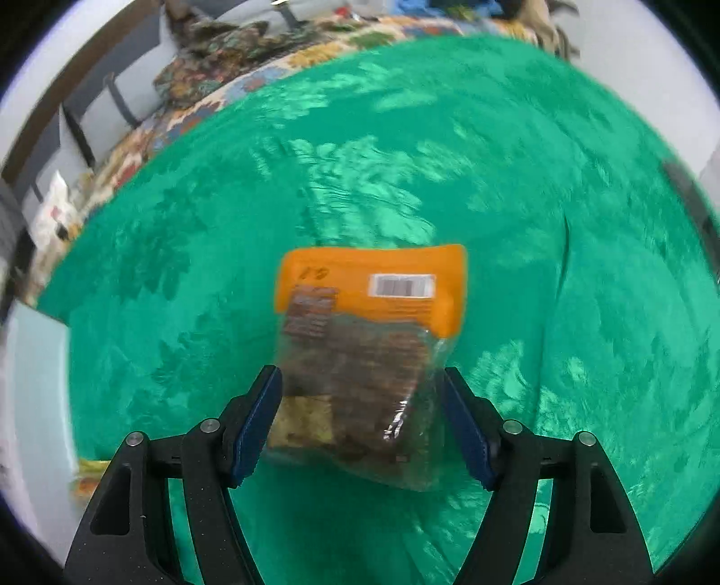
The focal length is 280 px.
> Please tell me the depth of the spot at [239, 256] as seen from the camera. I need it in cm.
17.1 cm
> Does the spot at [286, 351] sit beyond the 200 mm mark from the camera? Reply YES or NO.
NO
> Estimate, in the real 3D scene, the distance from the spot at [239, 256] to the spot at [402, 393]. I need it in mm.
134 mm
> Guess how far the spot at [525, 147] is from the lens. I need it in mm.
156 mm
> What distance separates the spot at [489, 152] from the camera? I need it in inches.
6.3 in
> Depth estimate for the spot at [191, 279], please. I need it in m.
0.175 m
